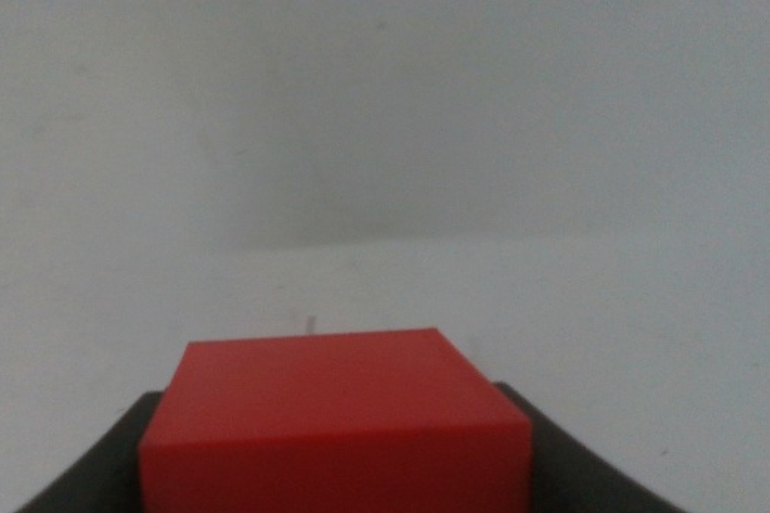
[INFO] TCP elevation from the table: 0.076m
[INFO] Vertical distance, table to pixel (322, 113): 0.000m
